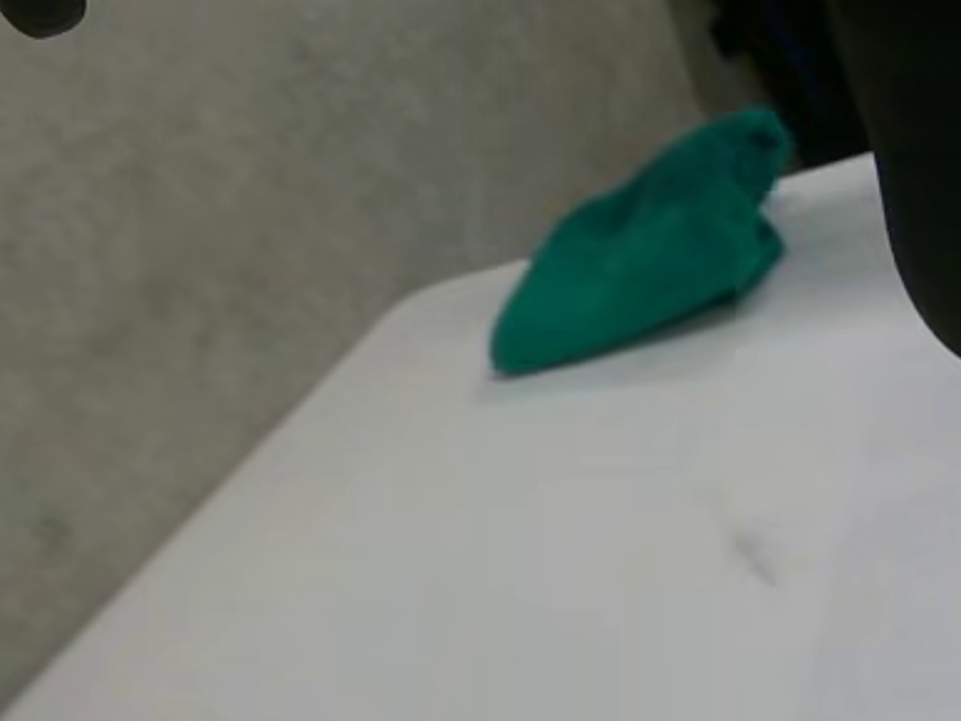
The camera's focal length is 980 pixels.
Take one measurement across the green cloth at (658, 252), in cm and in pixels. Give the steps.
Actual size ~ 24.3 cm
Edges: (493, 363), (782, 170)
Size in pixels = sqrt((782 - 493)**2 + (363 - 170)**2) = 348 px
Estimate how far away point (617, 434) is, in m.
0.553
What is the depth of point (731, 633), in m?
0.379
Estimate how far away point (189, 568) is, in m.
0.702
